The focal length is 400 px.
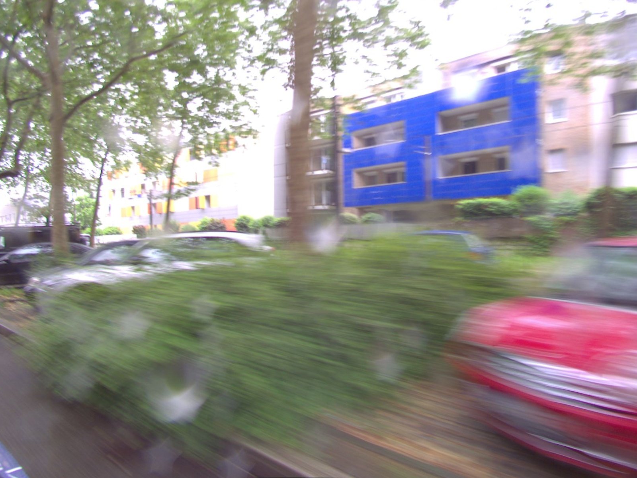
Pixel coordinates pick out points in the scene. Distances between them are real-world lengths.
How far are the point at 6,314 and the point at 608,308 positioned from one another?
9.43 meters

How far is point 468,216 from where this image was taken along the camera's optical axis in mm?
21752

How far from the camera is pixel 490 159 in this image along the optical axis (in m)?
25.5

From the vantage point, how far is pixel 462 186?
2501 cm

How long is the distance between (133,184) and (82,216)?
10668 mm

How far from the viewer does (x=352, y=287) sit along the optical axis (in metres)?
4.78

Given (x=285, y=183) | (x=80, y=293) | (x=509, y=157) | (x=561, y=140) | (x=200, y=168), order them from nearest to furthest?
(x=80, y=293) < (x=561, y=140) < (x=509, y=157) < (x=285, y=183) < (x=200, y=168)

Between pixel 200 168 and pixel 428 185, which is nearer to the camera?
pixel 428 185

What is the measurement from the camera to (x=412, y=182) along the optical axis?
1063 inches

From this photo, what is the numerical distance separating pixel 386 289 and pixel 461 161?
2446cm

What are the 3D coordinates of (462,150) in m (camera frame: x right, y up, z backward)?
(8.84, 5.31, -24.98)

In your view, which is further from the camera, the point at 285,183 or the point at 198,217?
the point at 198,217

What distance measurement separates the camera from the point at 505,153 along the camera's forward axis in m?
25.0

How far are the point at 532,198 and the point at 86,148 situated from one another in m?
33.4

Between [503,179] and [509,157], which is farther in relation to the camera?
[509,157]

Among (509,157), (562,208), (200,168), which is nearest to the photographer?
(562,208)

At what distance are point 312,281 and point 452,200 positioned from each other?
23.1m

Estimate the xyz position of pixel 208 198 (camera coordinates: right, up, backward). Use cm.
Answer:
(-1247, 440, -4429)

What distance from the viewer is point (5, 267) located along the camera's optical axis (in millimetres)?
11507

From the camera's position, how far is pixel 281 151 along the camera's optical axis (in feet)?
17.2

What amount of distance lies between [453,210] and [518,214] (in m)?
3.87

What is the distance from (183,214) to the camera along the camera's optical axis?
151 feet

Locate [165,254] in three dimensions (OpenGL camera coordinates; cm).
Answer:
(-202, -20, -513)
